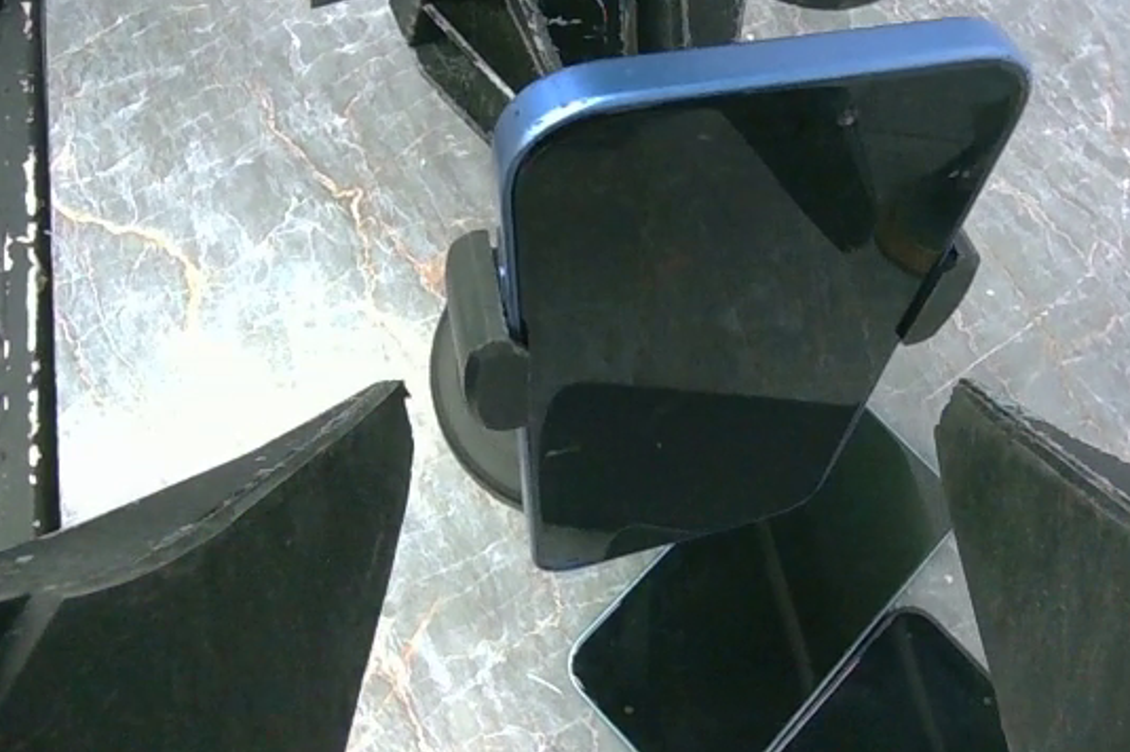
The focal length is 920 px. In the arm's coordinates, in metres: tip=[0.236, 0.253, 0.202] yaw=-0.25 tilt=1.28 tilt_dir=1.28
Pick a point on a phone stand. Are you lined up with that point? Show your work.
Phone stand: pixel (474, 364)
Going straight down, the gripper lands at: (673, 399)
Error right in the image ≈ -0.031 m
Error up in the image ≈ -0.001 m
Image right, in the arm's axes = (cos(yaw), sin(yaw)) = (cos(-0.25), sin(-0.25)) = (0.969, -0.247)
Image up, in the arm's axes = (-sin(yaw), cos(yaw)) = (0.247, 0.969)
Move = error right × image right + error up × image up = -0.031 × (0.969, -0.247) + (-0.001) × (0.247, 0.969) = (-0.030, 0.007) m
Goal = tip + move = (0.236, 0.253) + (-0.030, 0.007) = (0.206, 0.260) m
Length of the move = √((-0.030)² + 0.007²) = 0.031 m
Lined up (within 0.02 m)? 0.031 ≥ 0.02, so no
